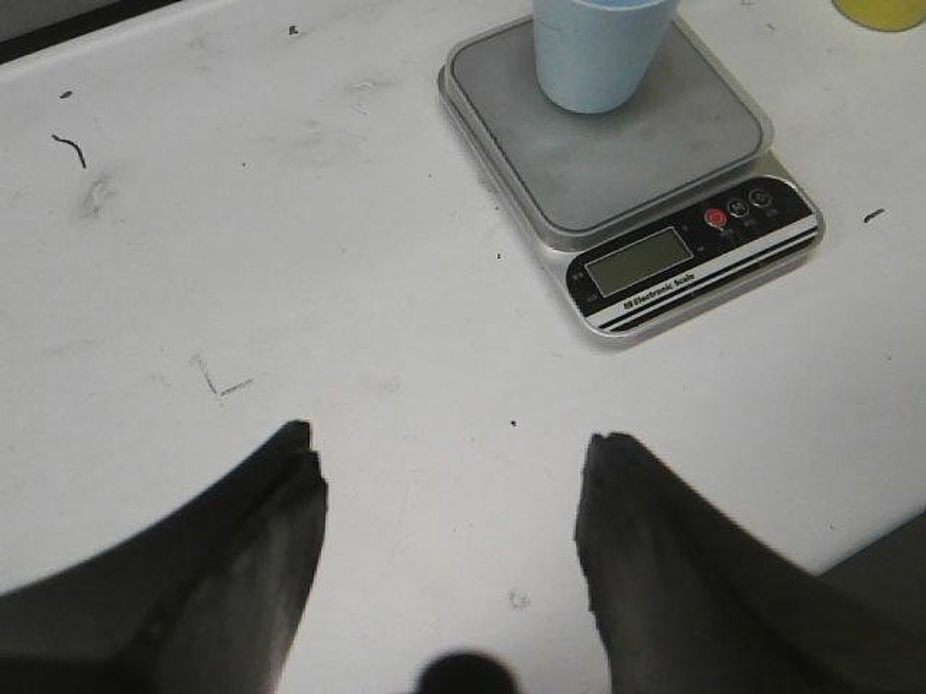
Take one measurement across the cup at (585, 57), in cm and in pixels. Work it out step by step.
True size ≈ 5.9 cm
Edges: (536, 57), (653, 57)
Size in pixels = 653 - 536 = 117 px
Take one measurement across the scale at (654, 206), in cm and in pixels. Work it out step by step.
True size ≈ 14.8 cm
Edges: (518, 221), (740, 85)
Size in pixels = √((740 - 518)² + (221 - 85)²) = 260 px
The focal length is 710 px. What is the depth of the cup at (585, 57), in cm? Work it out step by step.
Distance = focal length × true size / size in pixels = 710 × 5.9 / 117 = 35.8 cm
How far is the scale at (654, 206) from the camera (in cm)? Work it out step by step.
Distance = focal length × true size / size in pixels = 710 × 14.8 / 260 = 40.4 cm
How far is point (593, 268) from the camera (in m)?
0.369
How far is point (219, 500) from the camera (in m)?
0.091
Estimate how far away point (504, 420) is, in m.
0.357
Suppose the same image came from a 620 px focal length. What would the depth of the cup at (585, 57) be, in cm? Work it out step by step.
Distance = focal length × true size / size in pixels = 620 × 5.9 / 117 = 31.3 cm
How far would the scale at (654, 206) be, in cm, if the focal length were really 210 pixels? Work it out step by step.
Distance = focal length × true size / size in pixels = 210 × 14.8 / 260 = 12.0 cm
